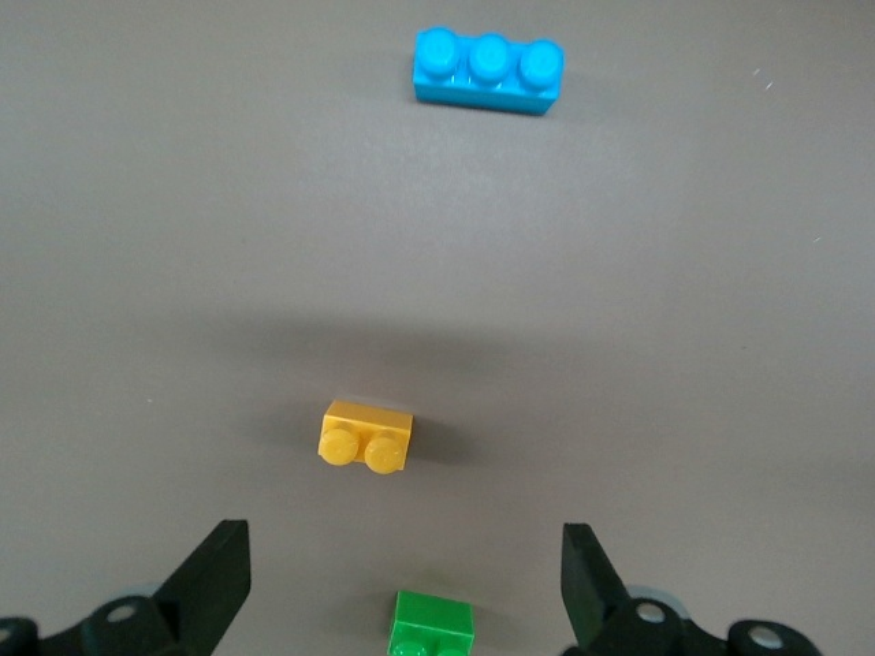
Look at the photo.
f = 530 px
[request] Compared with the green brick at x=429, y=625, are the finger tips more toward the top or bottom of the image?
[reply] top
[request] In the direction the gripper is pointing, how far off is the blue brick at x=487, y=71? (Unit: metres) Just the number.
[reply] 0.177
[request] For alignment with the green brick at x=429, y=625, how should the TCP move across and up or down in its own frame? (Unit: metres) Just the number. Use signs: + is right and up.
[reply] 0.001, -0.184
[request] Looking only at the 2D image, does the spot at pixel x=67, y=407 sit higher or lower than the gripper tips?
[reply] higher
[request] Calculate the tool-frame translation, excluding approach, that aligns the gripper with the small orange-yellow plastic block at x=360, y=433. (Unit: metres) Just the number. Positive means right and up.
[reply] -0.047, -0.026
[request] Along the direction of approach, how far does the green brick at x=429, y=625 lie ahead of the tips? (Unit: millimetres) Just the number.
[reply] 227
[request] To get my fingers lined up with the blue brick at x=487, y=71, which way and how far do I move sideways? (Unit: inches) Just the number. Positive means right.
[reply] 1.5
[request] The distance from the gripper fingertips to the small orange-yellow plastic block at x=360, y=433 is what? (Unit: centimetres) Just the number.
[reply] 21.5
